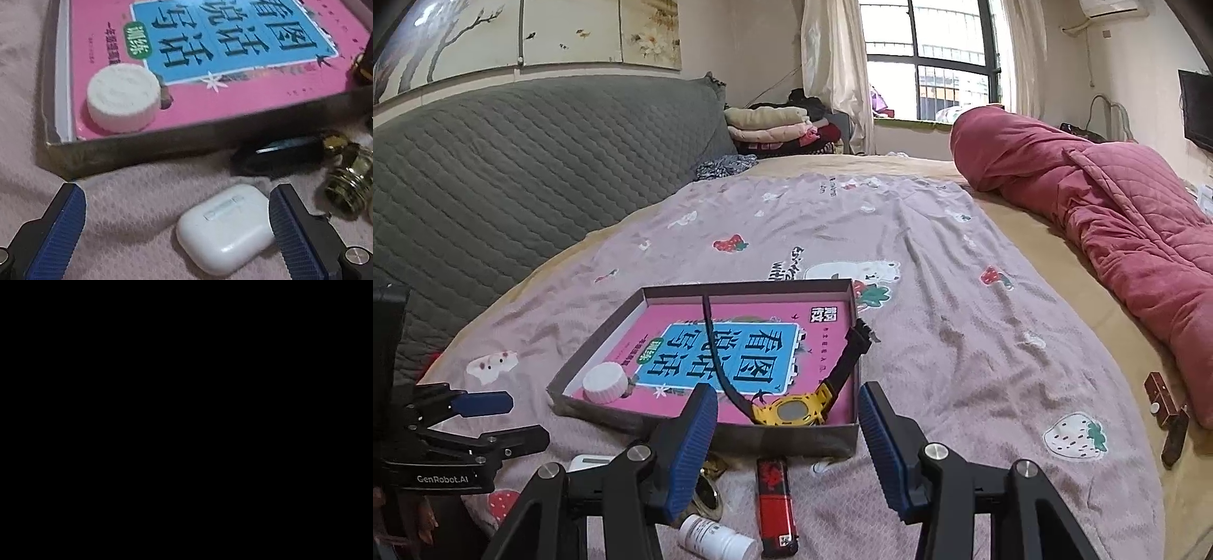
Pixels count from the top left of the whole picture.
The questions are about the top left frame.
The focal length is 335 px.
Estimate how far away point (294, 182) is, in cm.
21.0
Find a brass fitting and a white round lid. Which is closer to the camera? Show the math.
Brass fitting: at (350, 182), depth: about 18.3 cm
White round lid: at (122, 97), depth: about 21.2 cm
Compare the depths: 18.3 < 21.2
Closer: brass fitting
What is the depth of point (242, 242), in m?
0.17
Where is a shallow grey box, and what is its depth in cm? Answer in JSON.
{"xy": [131, 150], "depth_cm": 19.0}
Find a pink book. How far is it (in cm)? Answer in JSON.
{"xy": [240, 83], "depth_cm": 24.7}
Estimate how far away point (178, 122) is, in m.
0.22
